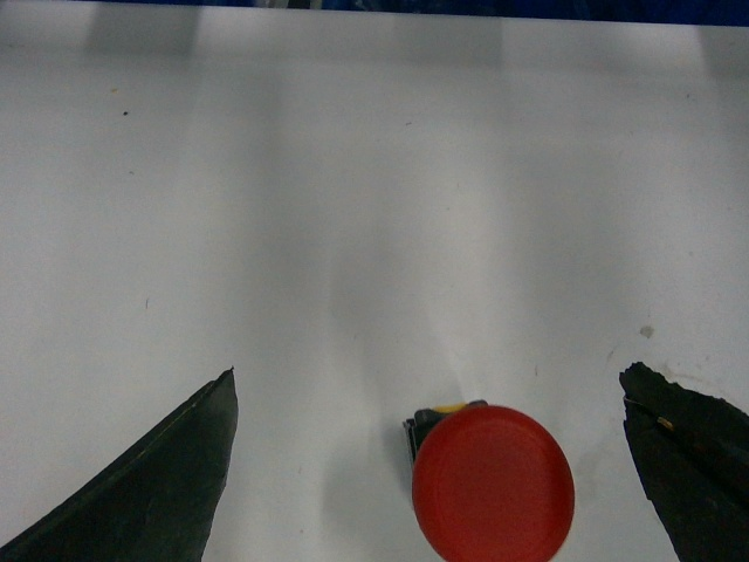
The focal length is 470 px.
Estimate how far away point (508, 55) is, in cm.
23.7
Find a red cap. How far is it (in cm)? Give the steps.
Location: (492, 482)
Edges: (412, 492), (572, 474)
Apparent size = √((572 − 412)² + (492 − 474)²) = 161 px
True size ≈ 3.7 cm
Depth = focal length × true size ÷ apparent size = 470 × 3.7 ÷ 161 = 10.8 cm
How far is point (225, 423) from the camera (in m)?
0.096
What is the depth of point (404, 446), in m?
0.179
